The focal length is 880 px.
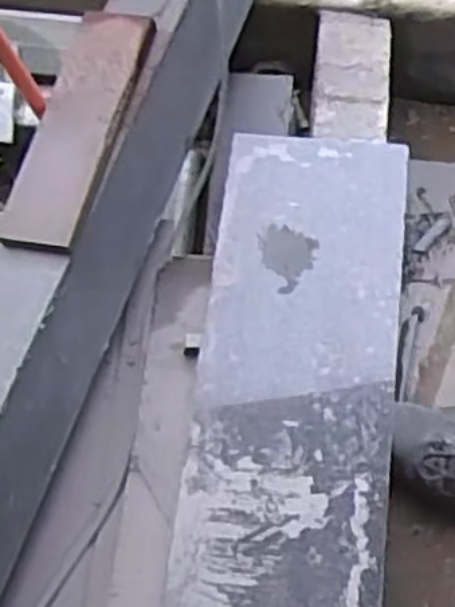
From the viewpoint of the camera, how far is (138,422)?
3.529 feet

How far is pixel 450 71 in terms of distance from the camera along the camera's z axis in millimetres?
1375

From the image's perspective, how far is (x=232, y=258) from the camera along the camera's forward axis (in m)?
1.10

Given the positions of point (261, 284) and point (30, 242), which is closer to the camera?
point (30, 242)

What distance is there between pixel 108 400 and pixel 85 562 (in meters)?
0.19

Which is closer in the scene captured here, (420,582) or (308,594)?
(308,594)

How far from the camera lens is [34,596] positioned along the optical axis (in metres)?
1.05

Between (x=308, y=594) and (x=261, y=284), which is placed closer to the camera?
(x=308, y=594)

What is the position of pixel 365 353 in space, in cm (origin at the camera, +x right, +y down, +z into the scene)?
(16.7, 6.1, 104.9)

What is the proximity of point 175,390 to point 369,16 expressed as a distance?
2.046 ft

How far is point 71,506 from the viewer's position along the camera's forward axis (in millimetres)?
1073

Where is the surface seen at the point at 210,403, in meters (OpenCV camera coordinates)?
(-0.019, 0.118, 1.041)

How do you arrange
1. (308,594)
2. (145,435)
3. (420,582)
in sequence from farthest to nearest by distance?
1. (420,582)
2. (145,435)
3. (308,594)

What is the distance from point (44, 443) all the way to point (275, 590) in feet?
0.99

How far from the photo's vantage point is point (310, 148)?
3.770 ft

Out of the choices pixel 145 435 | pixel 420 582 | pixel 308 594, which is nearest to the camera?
pixel 308 594

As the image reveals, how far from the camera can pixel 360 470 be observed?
99.6cm

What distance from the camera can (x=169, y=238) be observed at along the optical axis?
3.863ft

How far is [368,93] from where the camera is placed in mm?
1242

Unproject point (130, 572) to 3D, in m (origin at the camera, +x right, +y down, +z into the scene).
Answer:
(-0.108, 0.306, 1.012)

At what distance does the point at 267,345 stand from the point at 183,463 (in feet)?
0.56

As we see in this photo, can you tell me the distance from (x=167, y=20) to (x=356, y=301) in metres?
0.40

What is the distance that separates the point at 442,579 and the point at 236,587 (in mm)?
394
